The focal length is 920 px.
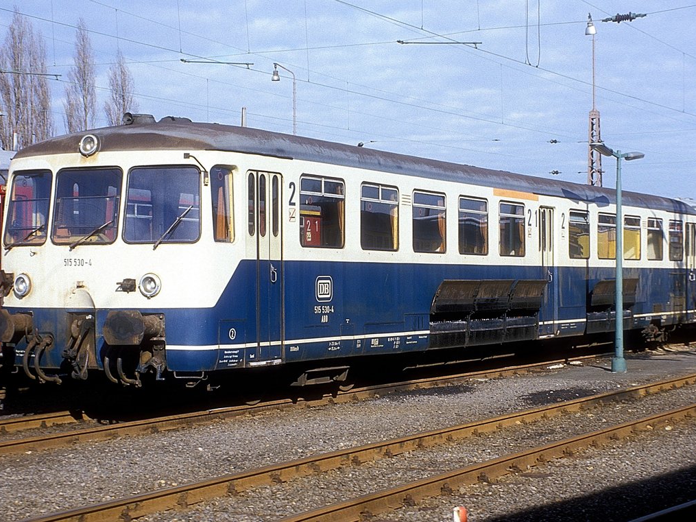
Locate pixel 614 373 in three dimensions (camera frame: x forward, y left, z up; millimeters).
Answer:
(16720, -4816, -2036)

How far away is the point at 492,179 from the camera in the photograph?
15681 mm

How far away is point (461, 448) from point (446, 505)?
2.30 meters

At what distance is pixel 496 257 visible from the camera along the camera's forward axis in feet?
50.9

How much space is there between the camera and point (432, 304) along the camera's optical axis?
1409cm

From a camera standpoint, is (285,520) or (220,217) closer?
(285,520)

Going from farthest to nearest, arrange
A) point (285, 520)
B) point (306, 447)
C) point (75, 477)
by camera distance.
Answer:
point (306, 447), point (75, 477), point (285, 520)

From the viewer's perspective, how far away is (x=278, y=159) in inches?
448

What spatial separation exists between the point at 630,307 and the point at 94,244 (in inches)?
496

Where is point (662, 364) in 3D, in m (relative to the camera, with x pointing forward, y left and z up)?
(18.50, -6.29, -2.07)

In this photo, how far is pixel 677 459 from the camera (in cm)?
953

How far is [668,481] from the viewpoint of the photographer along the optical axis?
28.0 feet

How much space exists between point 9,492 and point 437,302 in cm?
786

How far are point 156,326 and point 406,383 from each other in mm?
5144

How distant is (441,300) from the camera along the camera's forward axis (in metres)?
14.2

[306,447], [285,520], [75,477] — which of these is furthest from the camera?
[306,447]

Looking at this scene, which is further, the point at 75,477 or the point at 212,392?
the point at 212,392

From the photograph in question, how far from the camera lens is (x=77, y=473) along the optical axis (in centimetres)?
829

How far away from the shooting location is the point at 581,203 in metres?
18.3

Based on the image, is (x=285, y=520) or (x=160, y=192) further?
(x=160, y=192)

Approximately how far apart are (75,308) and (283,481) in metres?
3.85

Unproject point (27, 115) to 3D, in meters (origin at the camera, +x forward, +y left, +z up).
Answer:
(33.62, 11.66, 5.29)

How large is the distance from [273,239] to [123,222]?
70.5 inches
